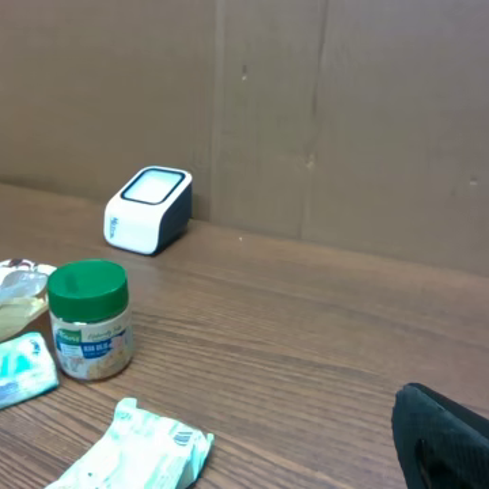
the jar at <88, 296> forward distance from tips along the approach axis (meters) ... 0.219
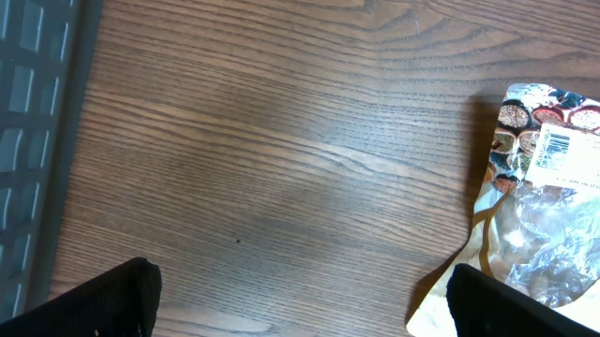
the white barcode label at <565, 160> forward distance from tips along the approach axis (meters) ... 0.119
